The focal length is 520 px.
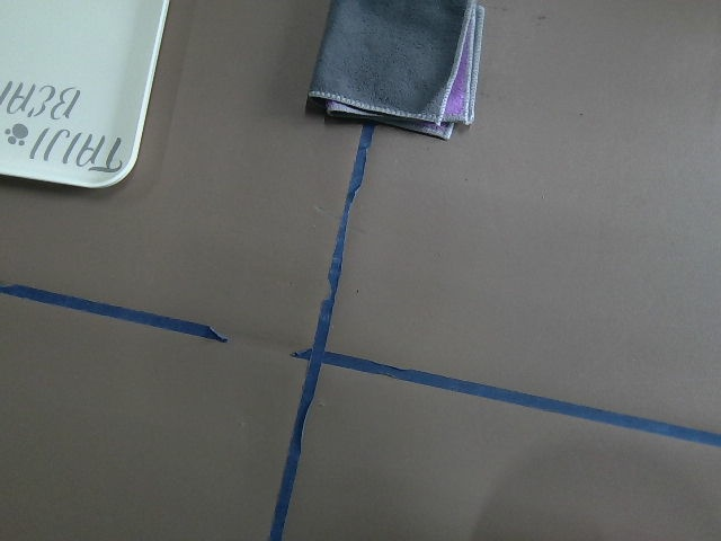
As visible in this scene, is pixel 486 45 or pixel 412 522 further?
pixel 486 45

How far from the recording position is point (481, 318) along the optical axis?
42.3cm

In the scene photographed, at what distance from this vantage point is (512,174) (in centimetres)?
43.6

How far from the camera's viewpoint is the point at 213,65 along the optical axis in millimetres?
447

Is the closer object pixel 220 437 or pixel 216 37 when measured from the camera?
pixel 220 437

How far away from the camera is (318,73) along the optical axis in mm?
427

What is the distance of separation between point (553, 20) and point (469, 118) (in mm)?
120

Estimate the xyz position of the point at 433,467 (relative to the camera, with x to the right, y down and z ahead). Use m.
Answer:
(0.056, 0.156, 0.410)

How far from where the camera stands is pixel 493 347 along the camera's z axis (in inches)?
16.54

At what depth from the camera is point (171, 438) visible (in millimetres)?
413

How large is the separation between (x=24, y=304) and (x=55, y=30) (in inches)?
9.36

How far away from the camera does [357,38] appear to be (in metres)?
0.432

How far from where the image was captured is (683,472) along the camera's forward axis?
0.408 meters

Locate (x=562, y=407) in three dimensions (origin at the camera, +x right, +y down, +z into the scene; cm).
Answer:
(16.0, 11.0, 41.5)

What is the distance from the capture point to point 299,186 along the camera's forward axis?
0.436m

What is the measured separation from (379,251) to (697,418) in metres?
0.287

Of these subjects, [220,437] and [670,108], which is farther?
[670,108]

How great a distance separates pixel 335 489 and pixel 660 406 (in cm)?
26.7

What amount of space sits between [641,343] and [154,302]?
0.396 metres

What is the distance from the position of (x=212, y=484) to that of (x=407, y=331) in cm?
19.5

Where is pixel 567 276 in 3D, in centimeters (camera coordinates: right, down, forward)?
(16.8, 0.7, 42.6)
